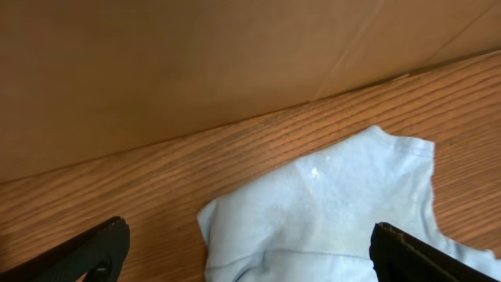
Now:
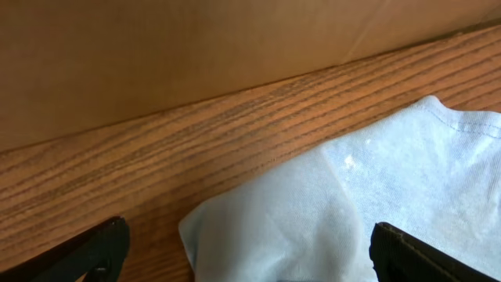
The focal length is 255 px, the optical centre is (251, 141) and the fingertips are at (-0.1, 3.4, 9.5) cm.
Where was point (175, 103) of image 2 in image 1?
[192, 130]
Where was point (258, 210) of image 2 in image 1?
[250, 205]
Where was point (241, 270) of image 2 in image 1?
[238, 245]
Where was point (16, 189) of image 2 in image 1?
[85, 190]
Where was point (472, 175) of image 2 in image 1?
[401, 182]
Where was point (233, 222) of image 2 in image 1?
[234, 213]
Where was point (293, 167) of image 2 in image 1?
[275, 175]
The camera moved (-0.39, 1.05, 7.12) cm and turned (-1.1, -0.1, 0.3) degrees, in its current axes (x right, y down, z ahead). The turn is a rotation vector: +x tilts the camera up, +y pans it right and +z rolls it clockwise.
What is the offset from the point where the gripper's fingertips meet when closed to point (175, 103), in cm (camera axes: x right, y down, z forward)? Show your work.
In image 1: (192, 130)
Lens distortion: small
With the camera's turn undone = (192, 130) rotated by (1.1, 0.1, -0.3) degrees = (192, 125)
Disparity in y = 125 − 103 = 22 px
Pixels from centre = 125 − 141 = -16 px
Depth = (focal length × move down − pixels from centre × move ahead) ÷ disparity = (255 × 1.05 − (-16) × 7.12) ÷ 22 = (267.75 − (-113.92)) ÷ 22 = 381.67 ÷ 22 = 17.3 cm
Right of the camera = (x − centre x) × depth ÷ focal length = (175 − 251) × 17.3 ÷ 255 = -5.2 cm
Down from the camera = (y − centre y) × depth ÷ focal length = (103 − 141) × 17.3 ÷ 255 = -2.6 cm
Offset = (right, down, depth) − fingertips = (-5.2, -2.6, 17.3) − (-0.1, 3.4, 9.5) = (-5.1, -6.0, 7.8) cm
Between the fingers? no
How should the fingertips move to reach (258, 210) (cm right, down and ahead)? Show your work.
In image 1: (250, 205)
Lens distortion: small
With the camera's turn undone = (250, 205) rotated by (1.1, 0.1, -0.3) degrees = (251, 200)
Disparity in y = 200 − 210 = -10 px
Pixels from centre = 200 − 141 = 59 px
Depth = (focal length × move down − pixels from centre × move ahead) ÷ disparity = (255 × 1.05 − 59 × 7.12) ÷ (-10) = (267.75 − 420.08) ÷ (-10) = -152.33 ÷ (-10) = 15.2 cm
Right of the camera = (x − centre x) × depth ÷ focal length = (258 − 251) × 15.2 ÷ 255 = 0.4 cm
Down from the camera = (y − centre y) × depth ÷ focal length = (210 − 141) × 15.2 ÷ 255 = 4.1 cm
Offset = (right, down, depth) − fingertips = (0.4, 4.1, 15.2) − (-0.1, 3.4, 9.5) = (0.5, 0.7, 5.7) cm
Between the fingers? no
